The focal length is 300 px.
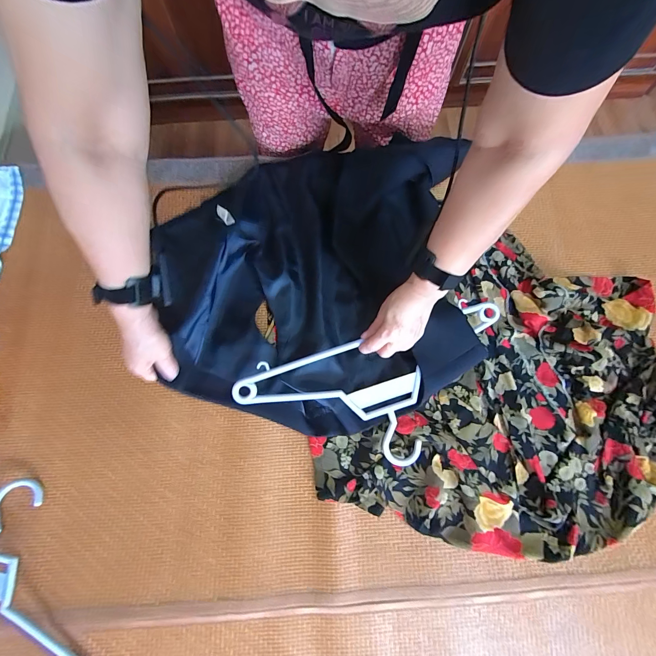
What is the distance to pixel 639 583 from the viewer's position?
414mm

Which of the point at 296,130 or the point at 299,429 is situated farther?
the point at 296,130

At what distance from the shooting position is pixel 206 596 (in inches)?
16.11

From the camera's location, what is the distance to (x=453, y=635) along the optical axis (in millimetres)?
401

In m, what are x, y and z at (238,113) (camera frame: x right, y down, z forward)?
(-0.348, -0.831, 1.156)

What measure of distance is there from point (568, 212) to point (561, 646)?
2.229 feet

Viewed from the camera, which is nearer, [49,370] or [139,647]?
[139,647]

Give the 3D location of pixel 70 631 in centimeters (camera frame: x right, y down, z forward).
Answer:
(-33.9, 39.9, 39.3)

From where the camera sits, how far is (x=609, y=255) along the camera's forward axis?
54.4cm

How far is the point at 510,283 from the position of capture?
1.714 feet

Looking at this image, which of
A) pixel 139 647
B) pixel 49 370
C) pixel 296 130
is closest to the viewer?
pixel 139 647

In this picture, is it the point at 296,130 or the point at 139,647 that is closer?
the point at 139,647

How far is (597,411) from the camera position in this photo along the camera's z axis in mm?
467

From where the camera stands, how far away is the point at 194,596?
41.0cm

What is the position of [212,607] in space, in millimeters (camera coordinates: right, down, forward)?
(-157, 380, 406)

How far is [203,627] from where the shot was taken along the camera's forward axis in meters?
0.40

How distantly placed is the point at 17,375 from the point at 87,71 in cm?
49.9

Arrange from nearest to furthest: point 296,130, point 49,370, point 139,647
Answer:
1. point 139,647
2. point 49,370
3. point 296,130

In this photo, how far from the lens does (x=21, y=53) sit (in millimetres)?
215

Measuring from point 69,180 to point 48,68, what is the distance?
0.258 feet

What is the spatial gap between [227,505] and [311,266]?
0.39 metres

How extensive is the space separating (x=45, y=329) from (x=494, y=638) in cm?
82.0

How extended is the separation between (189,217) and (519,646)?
2.696ft
